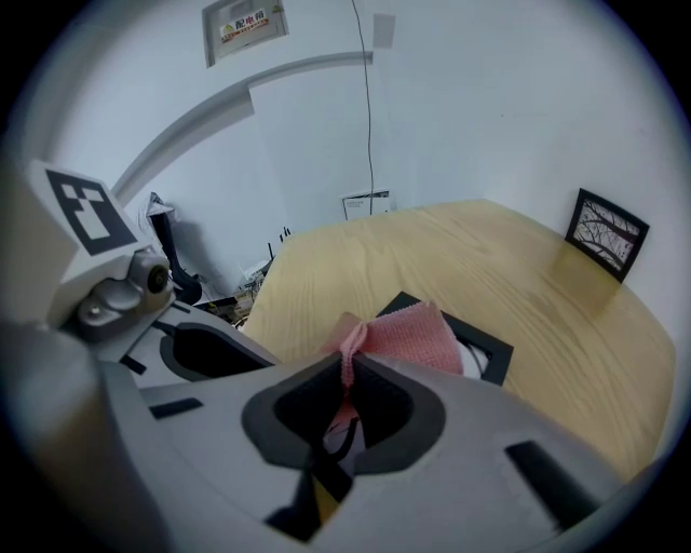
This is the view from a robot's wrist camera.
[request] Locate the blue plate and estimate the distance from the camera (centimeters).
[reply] Can't see any blue plate
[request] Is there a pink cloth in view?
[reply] Yes
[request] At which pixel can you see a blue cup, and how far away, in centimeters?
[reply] Not visible
